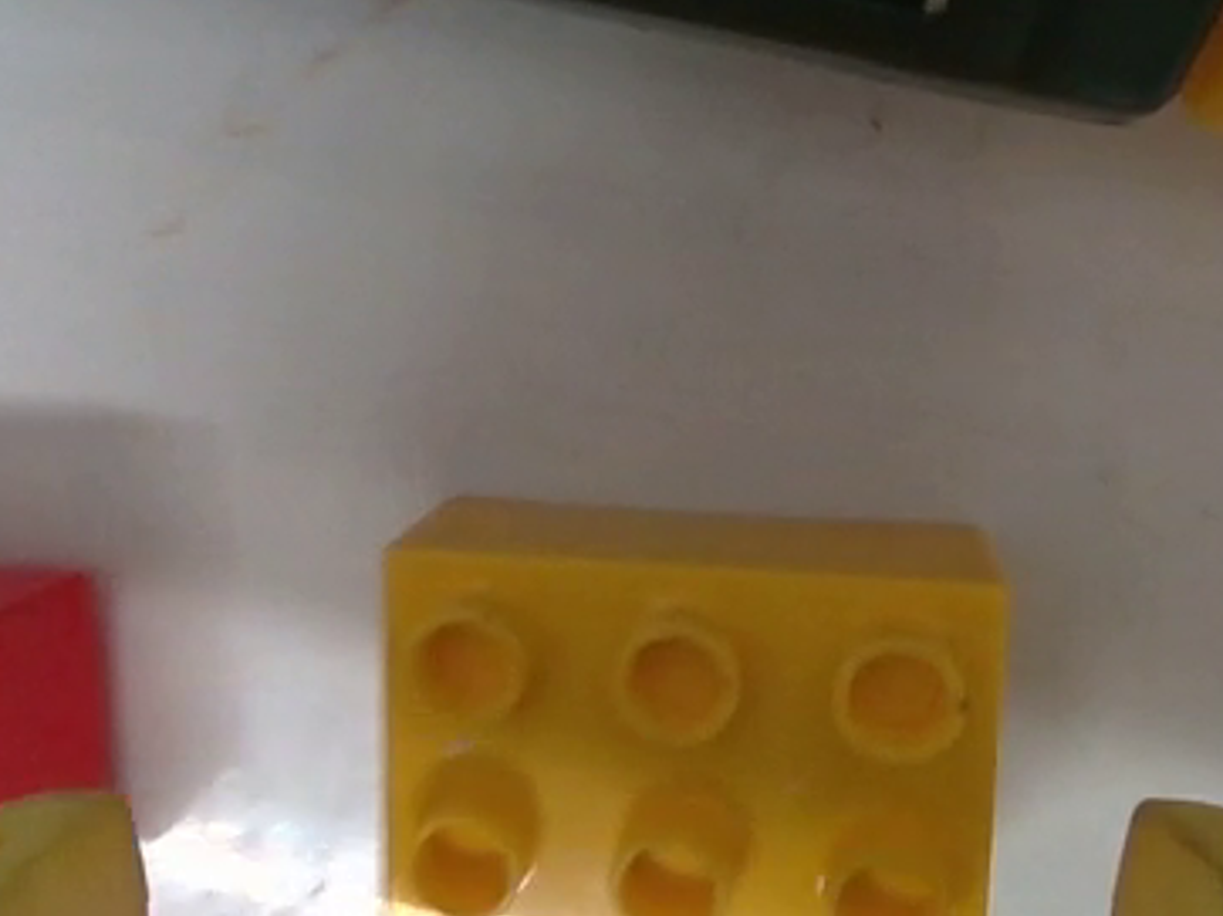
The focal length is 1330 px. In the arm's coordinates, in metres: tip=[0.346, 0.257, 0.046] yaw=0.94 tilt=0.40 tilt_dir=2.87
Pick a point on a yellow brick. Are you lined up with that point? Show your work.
Yellow brick: at (680, 728)
Spot straight below the gripper: (645, 814)
Gap right in the image: about 0.003 m
Gap up in the image: about 0.007 m
Image right, in the arm's axes = (cos(yaw), sin(yaw)) = (cos(0.94), sin(0.94)) = (0.590, 0.808)
Image up, in the arm's axes = (-sin(yaw), cos(yaw)) = (-0.808, 0.590)
Move = gap right * image right + gap up * image up = 0.003 * (0.590, 0.808) + 0.007 * (-0.808, 0.590) = (-0.004, 0.007) m
Target = tip + move = (0.346, 0.257) + (-0.004, 0.007) = (0.342, 0.264) m
Distance to move = sqrt((-0.004)^2 + 0.007^2) = 0.008 m
Lined up (within 0.02 m)? 0.008 < 0.02, so yes
